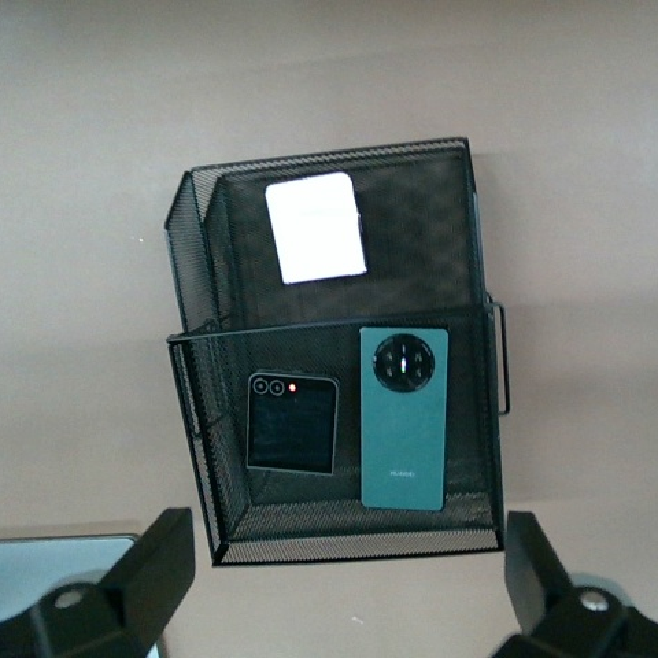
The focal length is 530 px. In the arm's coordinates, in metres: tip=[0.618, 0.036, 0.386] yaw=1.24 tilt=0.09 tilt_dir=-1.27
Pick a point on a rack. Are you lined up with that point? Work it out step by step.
Rack: at (361, 546)
Going straight down, the gripper lands at: (397, 353)
Error right in the picture ≈ -0.033 m
Error up in the picture ≈ -0.167 m
Picture right, in the arm's axes = (cos(yaw), sin(yaw)) = (cos(1.24), sin(1.24)) = (0.325, 0.946)
Picture up, in the arm's axes = (-sin(yaw), cos(yaw)) = (-0.946, 0.325)
Move = error right * picture right + error up * picture up = -0.033 * (0.325, 0.946) + (-0.167) * (-0.946, 0.325) = (0.147, -0.085) m
Goal = tip + move = (0.618, 0.036) + (0.147, -0.085) = (0.765, -0.049) m
Distance to move = sqrt(0.147^2 + (-0.085)^2) = 0.170 m
Lined up (within 0.02 m)? 0.170 >= 0.02, so no
